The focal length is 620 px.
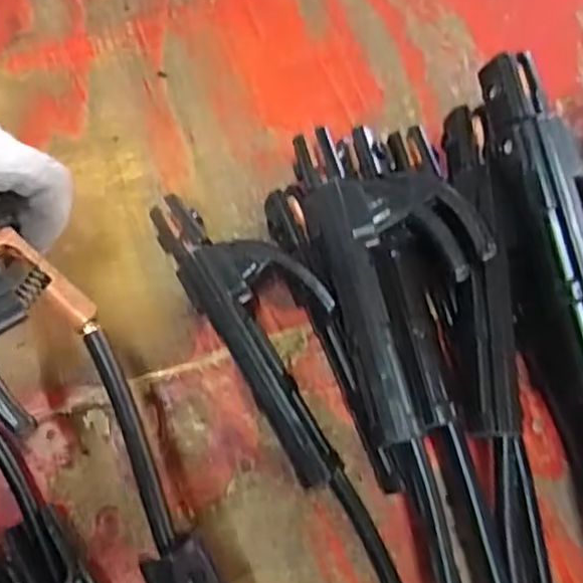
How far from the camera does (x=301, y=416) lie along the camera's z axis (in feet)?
1.174

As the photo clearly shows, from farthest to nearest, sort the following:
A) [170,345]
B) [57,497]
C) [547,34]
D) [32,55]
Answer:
1. [547,34]
2. [32,55]
3. [170,345]
4. [57,497]

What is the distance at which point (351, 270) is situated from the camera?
1.178 feet

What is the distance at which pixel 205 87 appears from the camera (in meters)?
0.446

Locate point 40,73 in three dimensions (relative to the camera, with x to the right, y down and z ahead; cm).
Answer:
(-18.4, -15.9, 42.8)

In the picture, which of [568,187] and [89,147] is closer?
[568,187]

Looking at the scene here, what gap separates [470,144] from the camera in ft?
1.313

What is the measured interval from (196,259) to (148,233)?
0.050m

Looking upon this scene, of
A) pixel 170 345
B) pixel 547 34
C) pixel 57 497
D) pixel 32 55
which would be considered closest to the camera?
pixel 57 497

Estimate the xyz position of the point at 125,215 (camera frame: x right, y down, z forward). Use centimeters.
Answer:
(-11.5, -5.2, 40.7)

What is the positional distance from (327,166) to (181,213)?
0.096m

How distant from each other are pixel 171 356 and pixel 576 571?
0.897 ft

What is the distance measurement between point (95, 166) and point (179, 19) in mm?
137

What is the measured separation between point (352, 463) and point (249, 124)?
244 millimetres

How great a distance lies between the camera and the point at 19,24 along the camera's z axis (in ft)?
1.442

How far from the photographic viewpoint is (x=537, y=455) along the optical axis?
409 millimetres

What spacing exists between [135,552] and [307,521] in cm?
10.4

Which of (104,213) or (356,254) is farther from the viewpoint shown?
(104,213)

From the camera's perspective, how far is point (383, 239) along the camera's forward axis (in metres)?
0.386

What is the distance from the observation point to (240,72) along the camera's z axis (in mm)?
455

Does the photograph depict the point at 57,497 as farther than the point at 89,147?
No

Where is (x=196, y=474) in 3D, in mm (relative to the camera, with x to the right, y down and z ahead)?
(-59, 112, 368)

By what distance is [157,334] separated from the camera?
1.272ft
